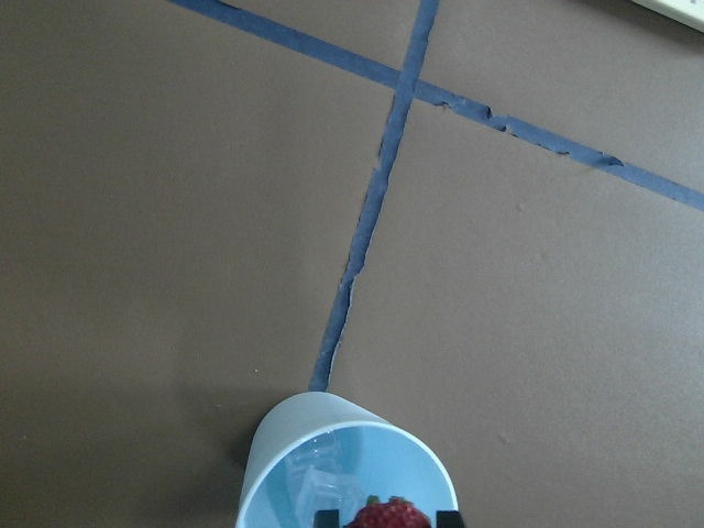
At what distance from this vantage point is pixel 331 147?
0.252 m

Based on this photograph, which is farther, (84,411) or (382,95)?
(382,95)

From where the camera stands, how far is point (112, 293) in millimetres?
230

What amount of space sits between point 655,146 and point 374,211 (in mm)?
175

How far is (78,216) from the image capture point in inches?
8.89

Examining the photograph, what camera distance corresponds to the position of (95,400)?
228mm

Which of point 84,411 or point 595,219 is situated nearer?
point 84,411

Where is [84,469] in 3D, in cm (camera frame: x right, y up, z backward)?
(-12.0, -9.0, -22.7)

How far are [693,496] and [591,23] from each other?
0.286m

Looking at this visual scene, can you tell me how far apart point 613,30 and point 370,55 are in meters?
0.146

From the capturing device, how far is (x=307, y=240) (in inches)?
9.83

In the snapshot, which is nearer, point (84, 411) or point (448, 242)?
point (84, 411)

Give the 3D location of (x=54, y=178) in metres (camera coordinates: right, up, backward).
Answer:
(-0.130, 0.039, -0.223)

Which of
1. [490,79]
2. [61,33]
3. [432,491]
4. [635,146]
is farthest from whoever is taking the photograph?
[635,146]

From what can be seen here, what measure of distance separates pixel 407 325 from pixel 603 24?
0.203 m

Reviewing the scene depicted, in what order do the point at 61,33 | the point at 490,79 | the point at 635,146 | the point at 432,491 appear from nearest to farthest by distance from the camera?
1. the point at 432,491
2. the point at 61,33
3. the point at 490,79
4. the point at 635,146

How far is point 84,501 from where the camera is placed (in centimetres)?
22.8

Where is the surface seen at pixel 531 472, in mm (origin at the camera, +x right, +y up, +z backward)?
(98, -113, -281)

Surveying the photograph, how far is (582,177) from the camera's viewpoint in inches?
11.24

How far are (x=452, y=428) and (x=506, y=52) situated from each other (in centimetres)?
20.2

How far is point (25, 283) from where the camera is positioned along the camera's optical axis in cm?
22.1

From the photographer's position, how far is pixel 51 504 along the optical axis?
22.4 cm

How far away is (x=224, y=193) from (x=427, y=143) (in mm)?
105
